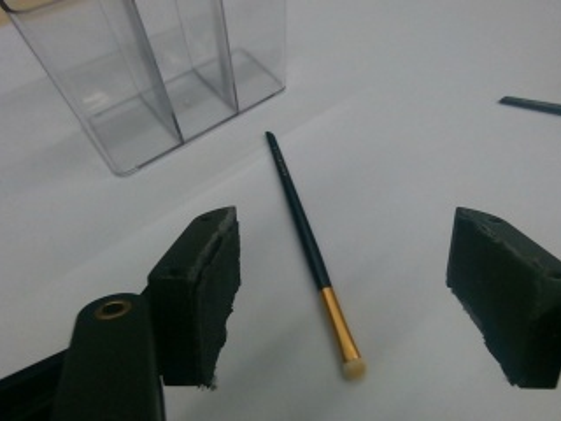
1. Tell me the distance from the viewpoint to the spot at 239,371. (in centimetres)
About 17.5 cm
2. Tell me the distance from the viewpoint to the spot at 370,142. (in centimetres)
About 24.2 cm
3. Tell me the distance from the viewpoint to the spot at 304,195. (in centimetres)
About 22.2 cm
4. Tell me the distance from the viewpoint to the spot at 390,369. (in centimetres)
About 17.3 cm
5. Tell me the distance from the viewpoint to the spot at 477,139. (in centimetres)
About 24.2 cm
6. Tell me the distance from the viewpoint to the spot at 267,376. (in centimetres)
About 17.3 cm
